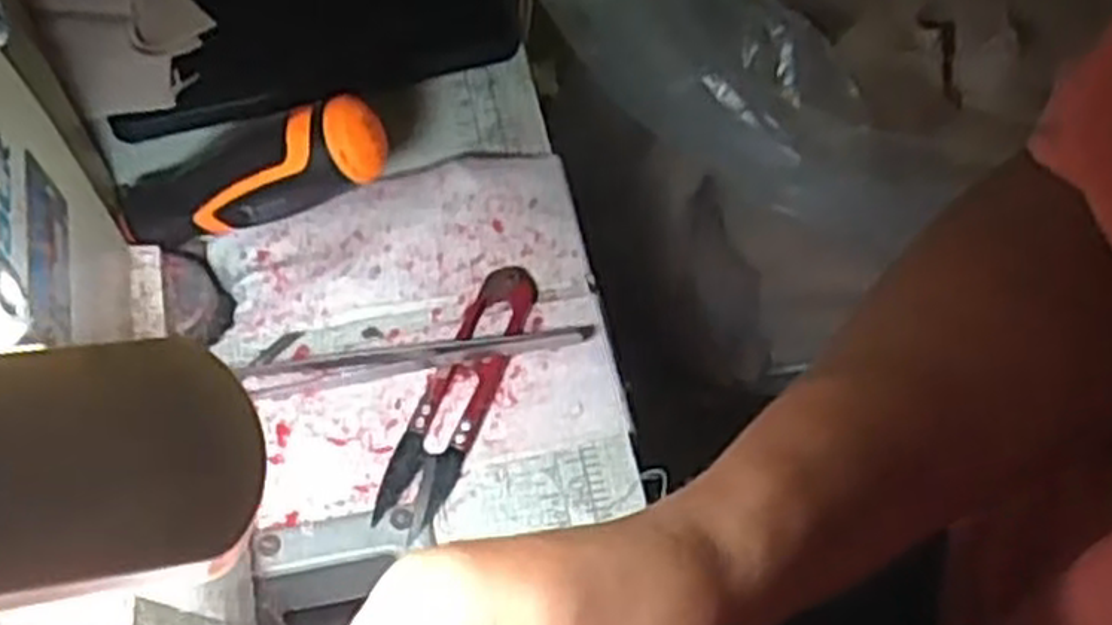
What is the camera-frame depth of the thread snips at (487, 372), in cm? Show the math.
Edge pixels: (522, 268), (394, 529)
Physical size across the view ≈ 10.2 cm
Apparent size = sqrt((522 - 394)^2 + (529 - 268)^2) = 291 px
Focal length ≈ 1090 px
Distance = focal length * physical size / apparent size = 1090 * 10.2 / 291 = 38.2 cm
